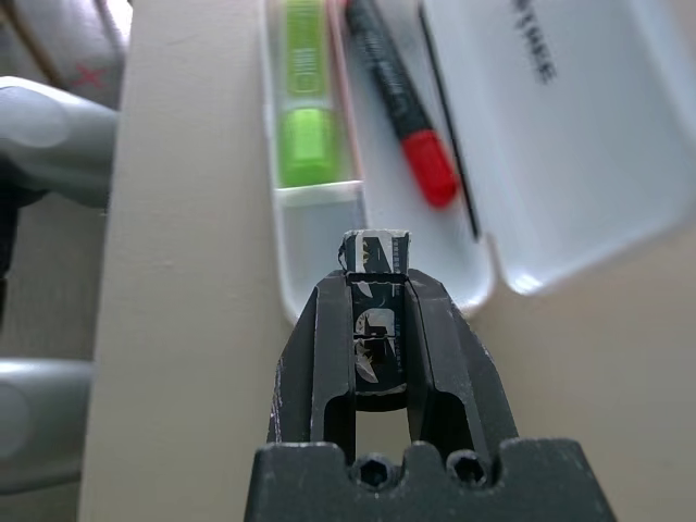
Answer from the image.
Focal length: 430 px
Identify whichever of the point at (x=399, y=434) and the point at (x=440, y=405) lies farther from the camera. Reply in plain English. -> Ranking the point at (x=399, y=434) and the point at (x=440, y=405) by depth, the farther comes out as the point at (x=399, y=434).
Taking 86 millimeters as the threshold, is the point at (x=606, y=222) beyond it from the camera? -> yes
Which lies at the greater depth: the point at (x=153, y=27) or the point at (x=457, y=333)? Reply in plain English. -> Depth comparison of the point at (x=153, y=27) and the point at (x=457, y=333): the farther is the point at (x=153, y=27).
Let me know the depth of the point at (x=395, y=107). Answer in mm. Reply in plain English. -> The point at (x=395, y=107) is at a depth of 185 millimeters.
How far is the point at (x=344, y=24) from where the picture was taken in mm? Reply in plain English. -> The depth of the point at (x=344, y=24) is 211 millimeters.
